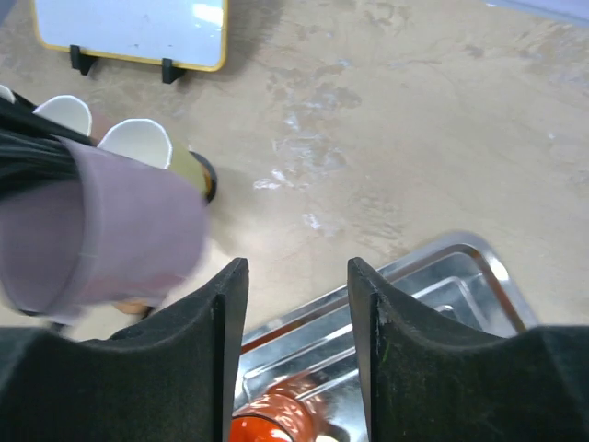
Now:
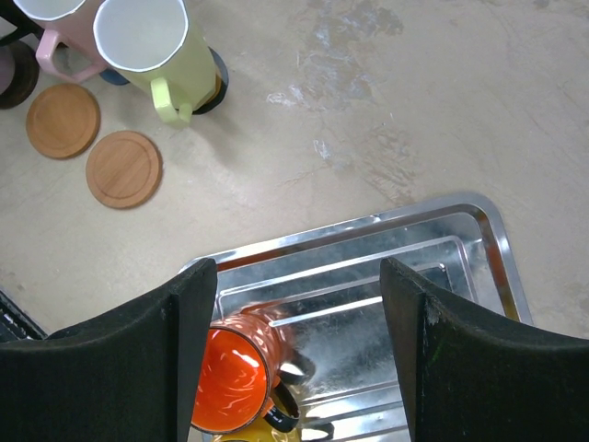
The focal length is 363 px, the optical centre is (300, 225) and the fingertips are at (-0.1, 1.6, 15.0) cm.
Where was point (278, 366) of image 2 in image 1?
[312, 440]
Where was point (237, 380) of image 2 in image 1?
out of view
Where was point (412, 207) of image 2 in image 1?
[407, 257]
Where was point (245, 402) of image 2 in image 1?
out of view
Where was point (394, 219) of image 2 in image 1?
[393, 272]
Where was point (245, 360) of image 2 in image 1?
out of view
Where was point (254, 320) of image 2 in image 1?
[280, 399]
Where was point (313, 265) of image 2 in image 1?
[326, 332]
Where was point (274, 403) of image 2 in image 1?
out of view
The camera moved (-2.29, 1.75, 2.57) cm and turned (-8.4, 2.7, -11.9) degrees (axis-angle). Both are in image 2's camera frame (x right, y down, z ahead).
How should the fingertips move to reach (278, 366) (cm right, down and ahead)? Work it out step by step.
In image 1: (312, 440)
Lens distortion: small
With the camera's turn undone = (312, 440) rotated by (8.4, -2.7, 11.9) degrees = (258, 370)
Disparity in x = 258 - 278 = -20 px
Pixels from centre = 258 - 300 = -42 px
Depth = (focal length · move right - pixels from centre · move ahead) / disparity = (363 · (-2.29) - (-42) · 2.57) / (-20) = (-831.27 - (-107.94)) / (-20) = -723.33 / (-20) = 36.2 cm
Right of the camera = (x - centre x) · depth / focal length = (278 - 300) · 36.2 / 363 = -2.2 cm
Down from the camera = (y - centre y) · depth / focal length = (366 - 225) · 36.2 / 363 = 14.1 cm
From the fingertips = (right, down, depth) - fingertips = (-2.2, 14.1, 36.2) - (-0.1, 1.6, 15.0) = (-2.1, 12.5, 21.2) cm
Between the fingers? no
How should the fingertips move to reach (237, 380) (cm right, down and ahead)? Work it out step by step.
In image 1: out of view, so can't triangulate
Depth ≈ 31.0 cm
Right of the camera = (x - centre x) · depth / focal length = (237 - 300) · 31.0 / 363 = -5.4 cm
Down from the camera = (y - centre y) · depth / focal length = (380 - 225) · 31.0 / 363 = 13.2 cm
From the fingertips = (right, down, depth) - fingertips = (-5.4, 13.2, 31.0) - (-0.1, 1.6, 15.0) = (-5.3, 11.6, 16.0) cm
Between the fingers? no
